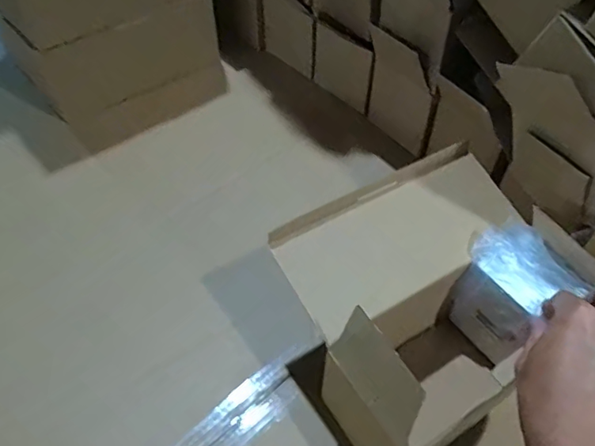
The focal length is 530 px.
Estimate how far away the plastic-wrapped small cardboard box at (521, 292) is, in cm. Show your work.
Edges: (508, 220), (589, 301)
True size ≈ 9.7 cm
Size in pixels = √((589 − 508)² + (301 − 220)²) = 115 px
Distance = focal length × true size ÷ size in pixels = 530 × 9.7 ÷ 115 = 44.7 cm
